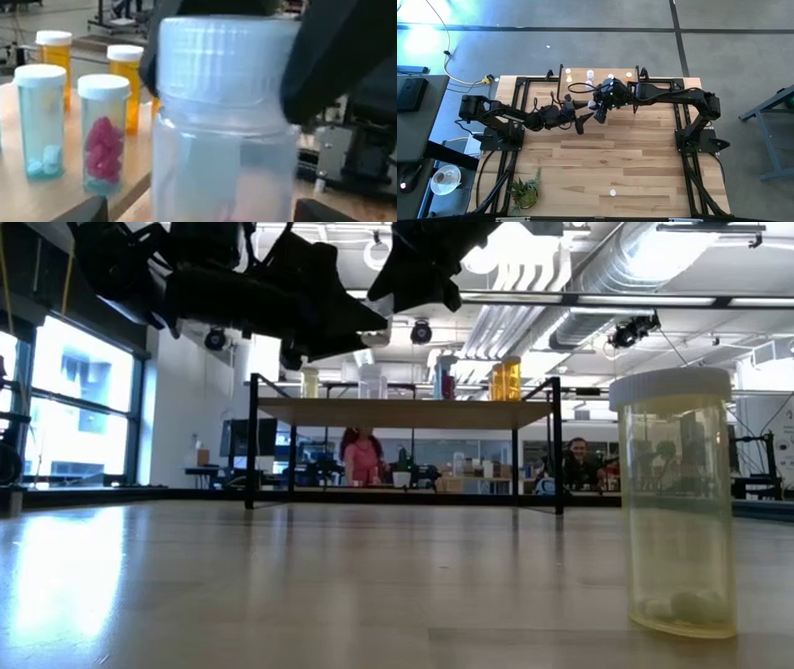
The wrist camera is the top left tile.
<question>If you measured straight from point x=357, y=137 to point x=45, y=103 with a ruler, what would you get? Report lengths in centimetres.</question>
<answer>about 44.9 cm</answer>
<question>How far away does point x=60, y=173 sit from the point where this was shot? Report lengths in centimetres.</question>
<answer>about 23.4 cm</answer>
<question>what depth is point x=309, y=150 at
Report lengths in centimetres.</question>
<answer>about 64.2 cm</answer>
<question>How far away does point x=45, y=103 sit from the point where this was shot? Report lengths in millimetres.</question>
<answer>about 218 mm</answer>
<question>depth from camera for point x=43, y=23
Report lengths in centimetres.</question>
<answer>about 502.3 cm</answer>
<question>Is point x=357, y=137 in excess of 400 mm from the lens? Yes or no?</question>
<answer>yes</answer>
